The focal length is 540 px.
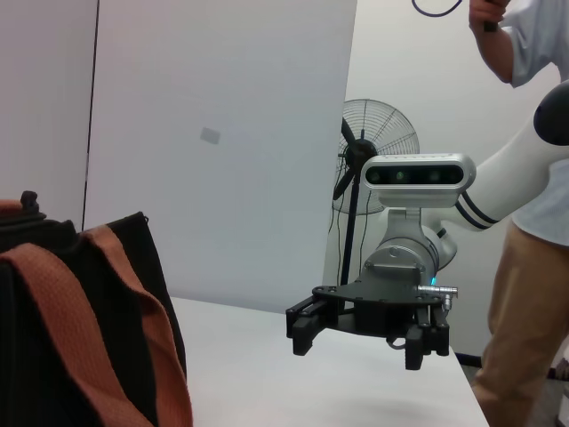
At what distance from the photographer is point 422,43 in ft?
8.626

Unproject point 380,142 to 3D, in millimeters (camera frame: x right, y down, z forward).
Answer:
(510, -368, 2724)

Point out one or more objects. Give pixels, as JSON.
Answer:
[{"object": "standing fan", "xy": [378, 147]}, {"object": "person", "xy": [524, 223]}, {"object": "bag", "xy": [81, 357]}]

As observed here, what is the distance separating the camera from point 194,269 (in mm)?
887

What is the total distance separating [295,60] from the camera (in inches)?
32.06

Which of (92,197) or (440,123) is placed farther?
(440,123)

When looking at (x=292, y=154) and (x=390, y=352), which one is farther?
(x=292, y=154)

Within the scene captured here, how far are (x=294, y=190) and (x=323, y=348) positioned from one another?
24.9cm

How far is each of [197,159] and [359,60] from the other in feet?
6.620

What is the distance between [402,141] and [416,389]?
220.3cm

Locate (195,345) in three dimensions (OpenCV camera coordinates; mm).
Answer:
(-107, 167, 698)

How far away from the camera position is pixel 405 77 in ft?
8.733

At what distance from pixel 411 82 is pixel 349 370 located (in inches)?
88.23

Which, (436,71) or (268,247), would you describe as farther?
(436,71)

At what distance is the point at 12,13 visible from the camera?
68.3 cm

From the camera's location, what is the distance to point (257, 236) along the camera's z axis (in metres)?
0.862

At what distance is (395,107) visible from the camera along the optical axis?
2.695 meters

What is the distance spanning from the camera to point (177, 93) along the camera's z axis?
2.804 ft
